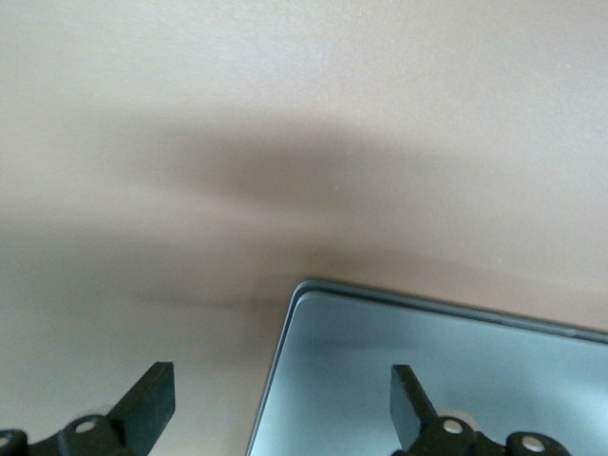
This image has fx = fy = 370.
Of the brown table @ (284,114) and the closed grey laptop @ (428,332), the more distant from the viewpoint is the closed grey laptop.
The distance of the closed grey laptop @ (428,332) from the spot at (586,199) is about eleven centimetres.
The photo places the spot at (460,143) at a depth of eighteen centimetres.
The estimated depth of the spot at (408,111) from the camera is eighteen centimetres.
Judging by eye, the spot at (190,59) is sixteen centimetres from the camera.
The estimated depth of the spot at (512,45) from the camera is seventeen centimetres.
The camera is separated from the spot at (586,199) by twenty centimetres.
